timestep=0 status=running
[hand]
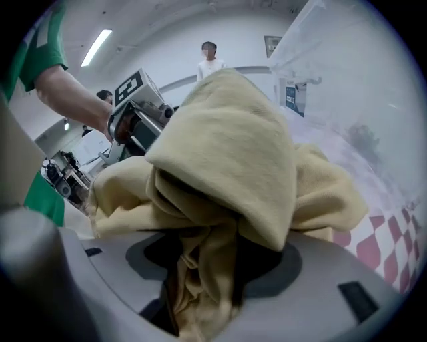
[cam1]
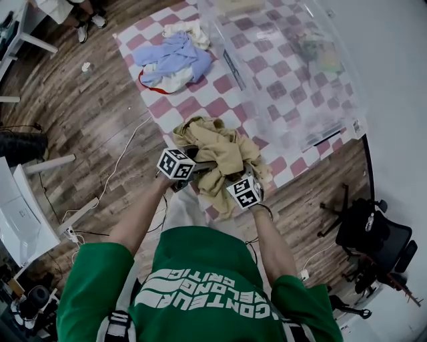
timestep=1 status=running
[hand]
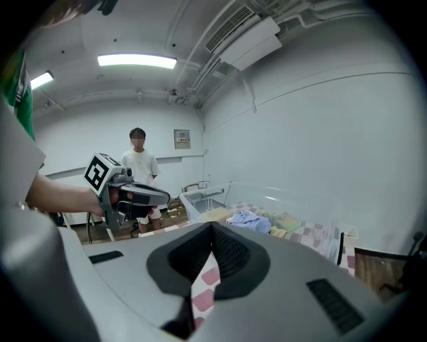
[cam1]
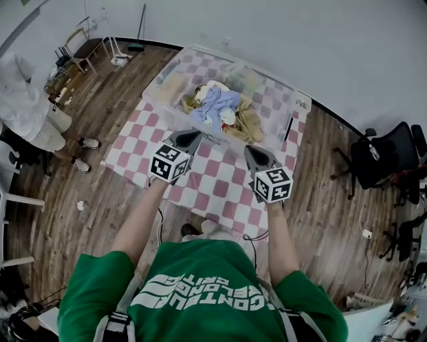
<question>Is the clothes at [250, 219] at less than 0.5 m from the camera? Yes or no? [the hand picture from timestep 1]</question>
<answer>Yes</answer>
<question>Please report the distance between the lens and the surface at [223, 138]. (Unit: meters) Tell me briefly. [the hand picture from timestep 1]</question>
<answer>The camera is 2.27 m from the surface at [223, 138].</answer>
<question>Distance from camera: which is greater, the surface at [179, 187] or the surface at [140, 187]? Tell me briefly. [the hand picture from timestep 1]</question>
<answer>The surface at [179, 187] is farther.</answer>
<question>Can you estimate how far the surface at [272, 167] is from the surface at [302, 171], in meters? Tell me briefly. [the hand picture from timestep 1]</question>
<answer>Looks like 0.44 m.</answer>
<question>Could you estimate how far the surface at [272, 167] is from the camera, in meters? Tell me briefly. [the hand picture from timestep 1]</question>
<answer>Approximately 1.42 m.</answer>
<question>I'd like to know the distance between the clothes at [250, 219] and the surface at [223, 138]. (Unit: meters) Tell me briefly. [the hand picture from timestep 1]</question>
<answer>It comes to 2.13 m.</answer>
